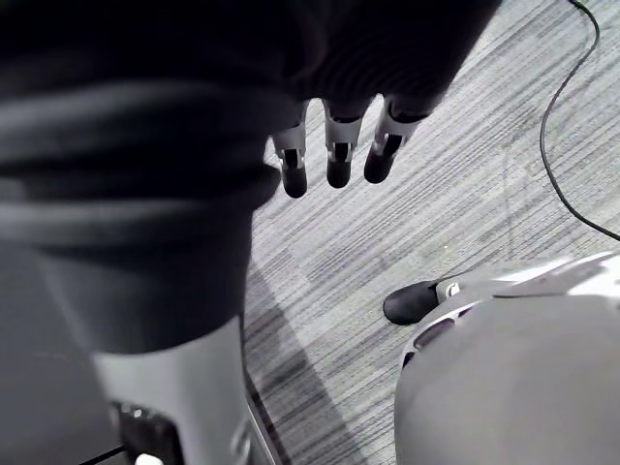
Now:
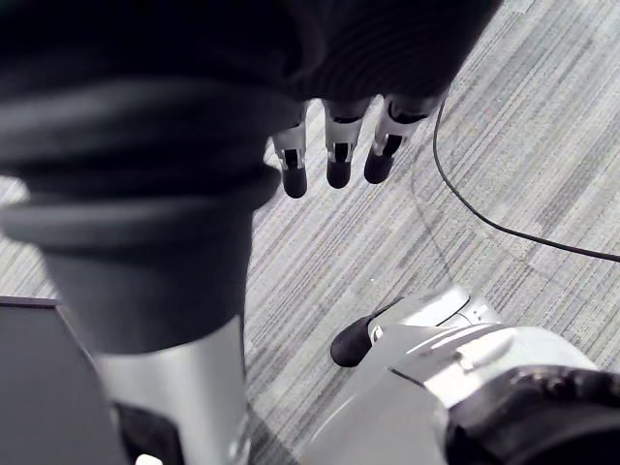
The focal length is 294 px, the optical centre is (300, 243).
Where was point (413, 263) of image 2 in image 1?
[496, 239]
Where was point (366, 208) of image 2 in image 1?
[459, 171]
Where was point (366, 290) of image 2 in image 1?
[435, 255]
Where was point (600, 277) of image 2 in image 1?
out of view
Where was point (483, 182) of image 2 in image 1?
[607, 169]
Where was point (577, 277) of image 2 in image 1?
out of view
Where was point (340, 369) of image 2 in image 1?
[387, 324]
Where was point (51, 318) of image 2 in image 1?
hidden
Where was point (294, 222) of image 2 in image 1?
hidden
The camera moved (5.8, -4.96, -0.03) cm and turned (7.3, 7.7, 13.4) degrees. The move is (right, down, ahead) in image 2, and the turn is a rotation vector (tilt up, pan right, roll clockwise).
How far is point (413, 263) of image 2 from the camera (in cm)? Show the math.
Same point in image 1: (496, 239)
Lens distortion: small
With the camera's turn undone = (496, 239) rotated by (-7.3, -7.7, -13.4) degrees = (442, 238)
Parallax in x = 442 − 413 = 29 px
Pixels from centre = 442 − 300 = 142 px
Depth = (focal length × move right − pixels from centre × move ahead) ÷ parallax = (294 × 5.8 − 142 × (-0.03)) ÷ 29 = (1705.2 − (-4.26)) ÷ 29 = 1709.46 ÷ 29 = 58.9 cm
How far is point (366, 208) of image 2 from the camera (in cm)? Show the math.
Same point in image 1: (459, 171)
Lens distortion: small
With the camera's turn undone = (459, 171) rotated by (-7.3, -7.7, -13.4) degrees = (393, 185)
Parallax in x = 393 − 366 = 27 px
Pixels from centre = 393 − 300 = 93 px
Depth = (focal length × move right − pixels from centre × move ahead) ÷ parallax = (294 × 5.8 − 93 × (-0.03)) ÷ 27 = (1705.2 − (-2.79)) ÷ 27 = 1707.99 ÷ 27 = 63.3 cm
